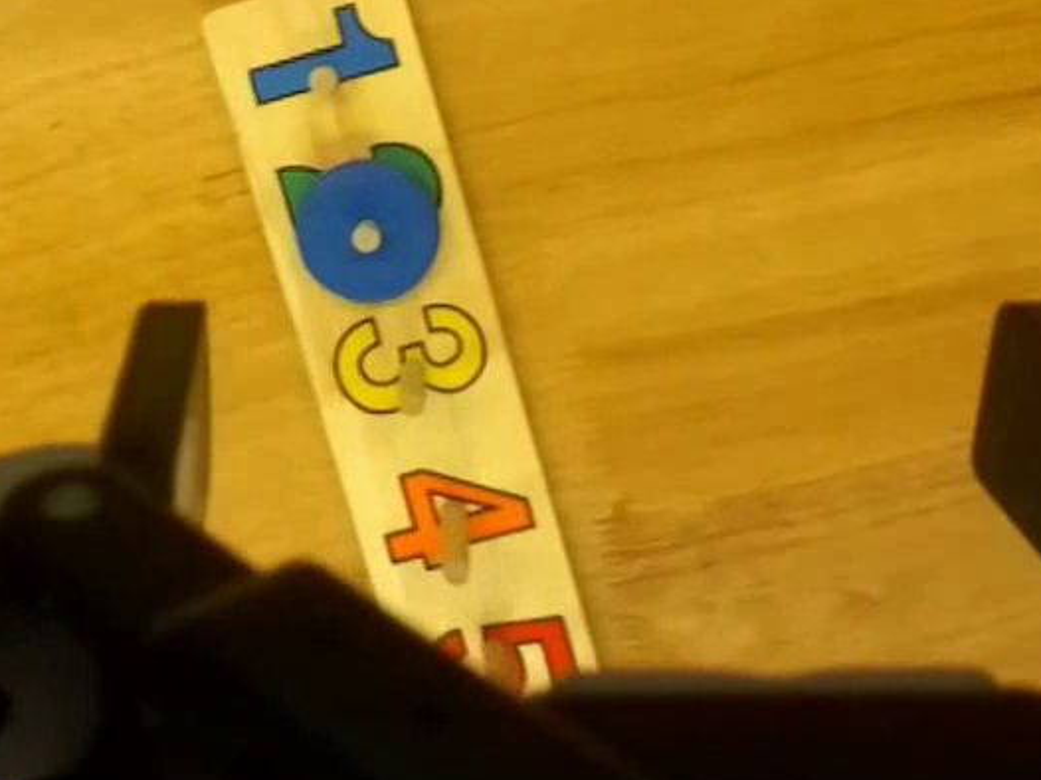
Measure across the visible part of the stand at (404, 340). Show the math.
True span ≈ 5.5 cm
Opposite edges: (306, 370), (498, 312)
Apparent span = √((498 − 306)² + (370 − 312)²) = 201 px
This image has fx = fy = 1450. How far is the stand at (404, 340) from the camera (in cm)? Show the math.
Depth = focal length × true span ÷ apparent span = 1450 × 5.5 ÷ 201 = 39.7 cm
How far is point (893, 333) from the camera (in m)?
0.389
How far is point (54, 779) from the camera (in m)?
0.114
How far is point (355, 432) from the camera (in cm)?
39.9
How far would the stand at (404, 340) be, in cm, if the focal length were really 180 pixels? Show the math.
Depth = focal length × true span ÷ apparent span = 180 × 5.5 ÷ 201 = 4.9 cm
